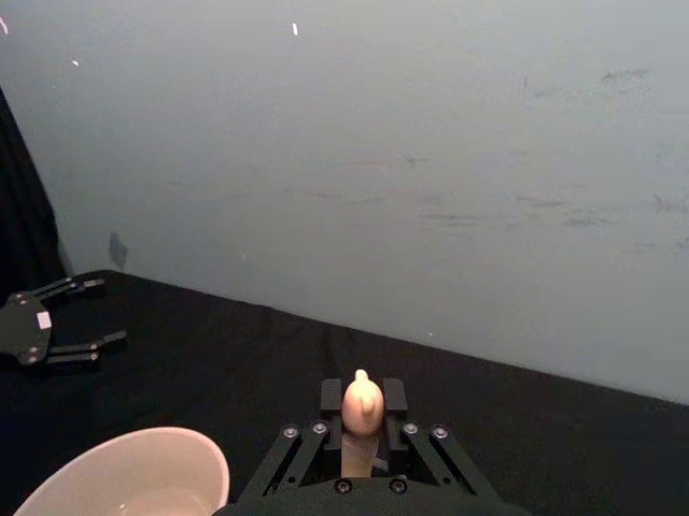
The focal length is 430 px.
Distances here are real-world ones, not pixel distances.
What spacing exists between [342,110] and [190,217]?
32.7cm

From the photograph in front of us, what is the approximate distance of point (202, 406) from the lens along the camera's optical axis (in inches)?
17.33

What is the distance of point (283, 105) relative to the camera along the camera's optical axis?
0.493m

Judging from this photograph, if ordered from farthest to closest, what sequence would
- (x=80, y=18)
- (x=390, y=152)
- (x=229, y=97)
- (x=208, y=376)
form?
1. (x=80, y=18)
2. (x=229, y=97)
3. (x=208, y=376)
4. (x=390, y=152)

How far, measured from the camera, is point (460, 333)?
486 millimetres

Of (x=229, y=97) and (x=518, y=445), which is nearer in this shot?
(x=518, y=445)

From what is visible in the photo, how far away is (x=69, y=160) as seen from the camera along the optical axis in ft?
2.537

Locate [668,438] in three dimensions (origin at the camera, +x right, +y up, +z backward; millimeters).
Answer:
(268, -148, -346)

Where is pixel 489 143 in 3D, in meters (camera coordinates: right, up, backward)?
(0.137, 0.107, -0.392)

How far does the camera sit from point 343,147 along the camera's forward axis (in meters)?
0.474

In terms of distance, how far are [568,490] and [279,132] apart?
17.89 inches

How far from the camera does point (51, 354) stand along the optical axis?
1.113 feet

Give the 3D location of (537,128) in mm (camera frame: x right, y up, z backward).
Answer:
(170, 113, -367)

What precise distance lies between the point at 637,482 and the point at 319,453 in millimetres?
318

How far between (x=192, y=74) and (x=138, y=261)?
38.7cm

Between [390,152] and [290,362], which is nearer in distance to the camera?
[390,152]

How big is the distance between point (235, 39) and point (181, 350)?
0.389 meters

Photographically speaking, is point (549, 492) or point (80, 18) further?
point (80, 18)

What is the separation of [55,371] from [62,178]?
609 mm

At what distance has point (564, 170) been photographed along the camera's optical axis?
1.207 ft

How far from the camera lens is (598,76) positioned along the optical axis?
33.1 cm

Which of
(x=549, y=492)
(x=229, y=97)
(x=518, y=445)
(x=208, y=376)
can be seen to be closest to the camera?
(x=549, y=492)

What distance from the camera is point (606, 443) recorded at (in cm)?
34.8
